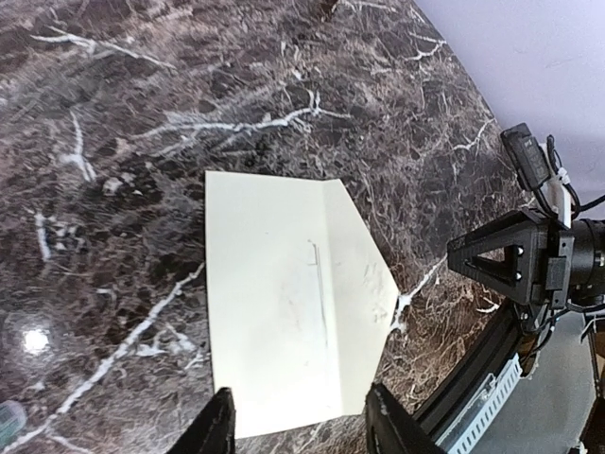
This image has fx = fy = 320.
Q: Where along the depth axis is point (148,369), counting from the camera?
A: approx. 20.8 centimetres
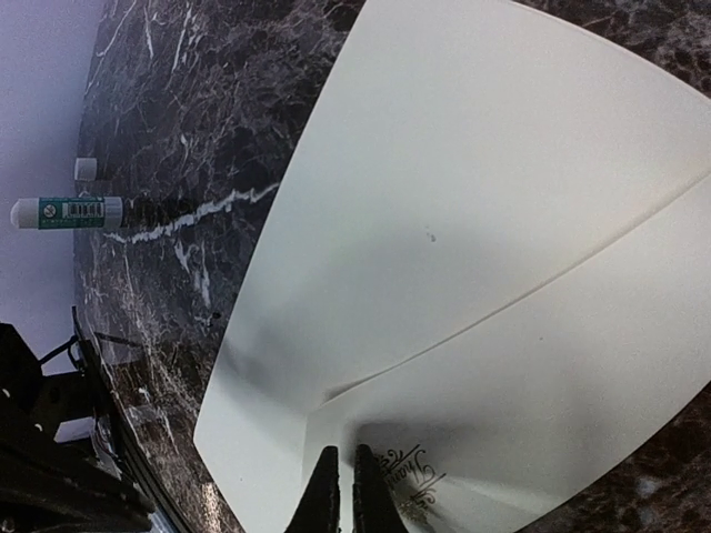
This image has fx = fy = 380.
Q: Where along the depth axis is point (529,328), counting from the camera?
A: approx. 6.6 centimetres
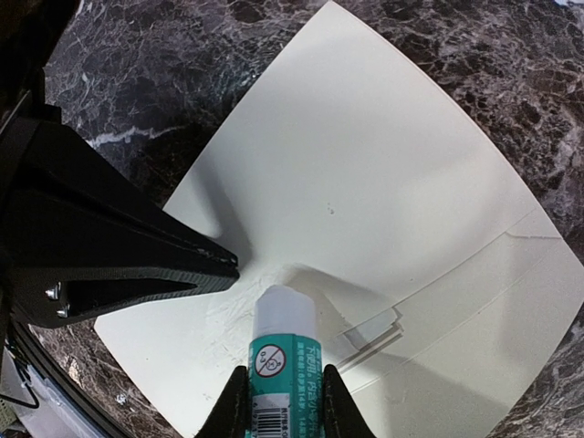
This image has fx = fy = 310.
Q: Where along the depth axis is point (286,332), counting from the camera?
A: approx. 8.7 centimetres
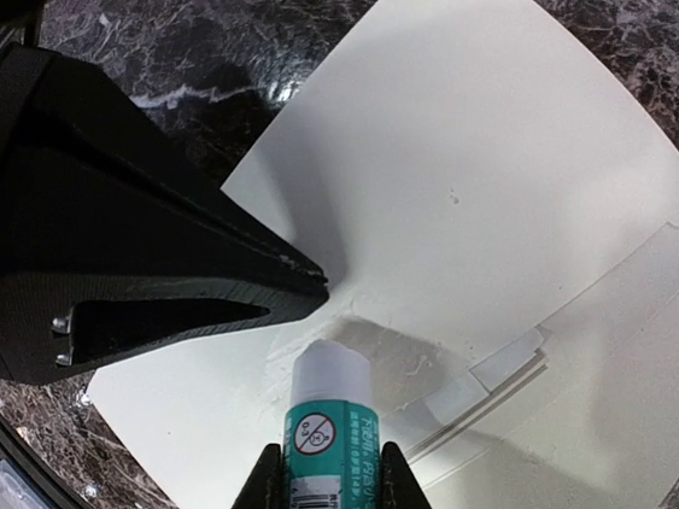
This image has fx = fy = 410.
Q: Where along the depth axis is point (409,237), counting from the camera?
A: approx. 10.3 centimetres
